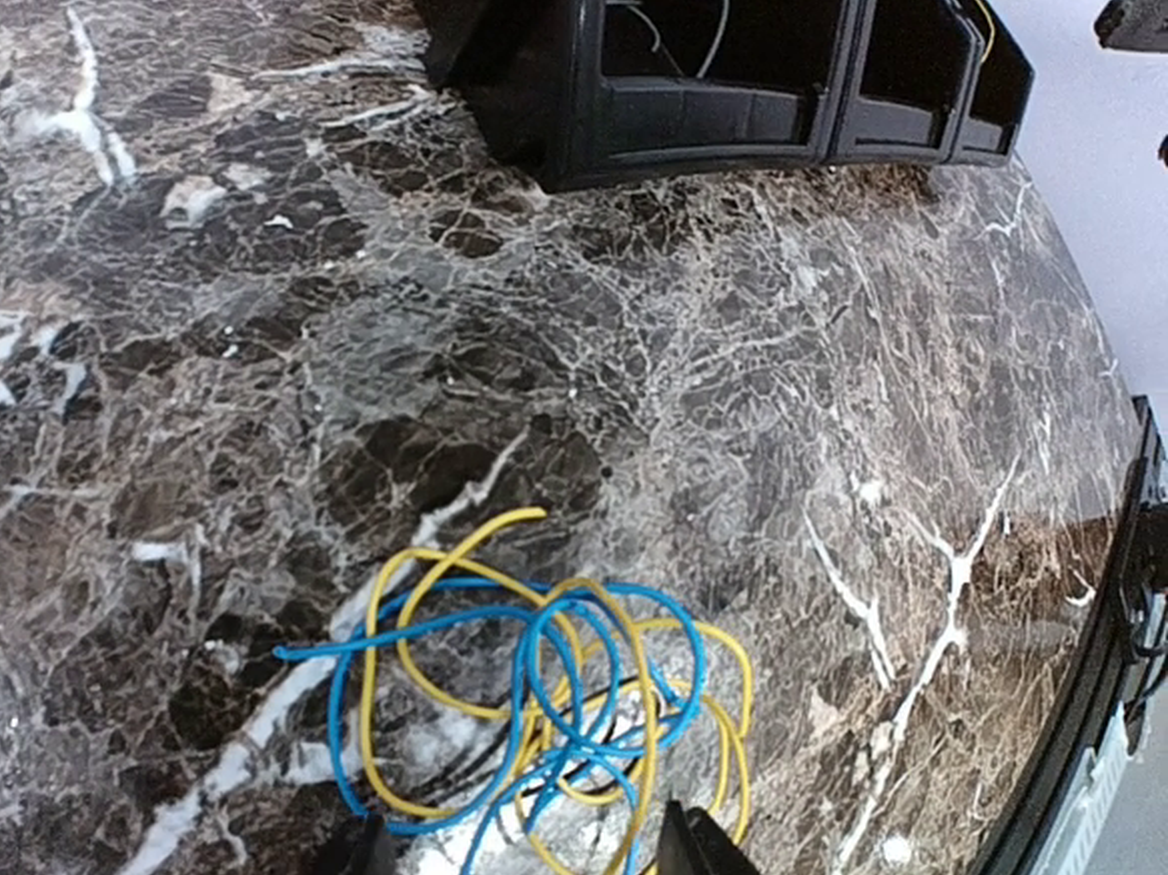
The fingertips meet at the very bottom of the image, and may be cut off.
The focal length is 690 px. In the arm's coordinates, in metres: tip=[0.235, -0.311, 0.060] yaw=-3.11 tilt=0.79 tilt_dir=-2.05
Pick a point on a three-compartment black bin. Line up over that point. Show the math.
Three-compartment black bin: pixel (592, 93)
Going straight down, the gripper lands at: (423, 789)
Error right in the image ≈ 0.020 m
Error up in the image ≈ 0.146 m
Image right, in the arm's axes = (cos(yaw), sin(yaw)) = (cos(-3.11), sin(-3.11)) = (-1.000, -0.032)
Image up, in the arm's axes = (-sin(yaw), cos(yaw)) = (0.032, -1.000)
Move = error right * image right + error up * image up = 0.020 * (-1.000, -0.032) + 0.146 * (0.032, -1.000) = (-0.015, -0.147) m
Target = tip + move = (0.235, -0.311) + (-0.015, -0.147) = (0.220, -0.458) m
Length of the move = sqrt((-0.015)^2 + (-0.147)^2) = 0.148 m
Lined up before moving (within 0.02 m)? 0.148 >= 0.02, so no
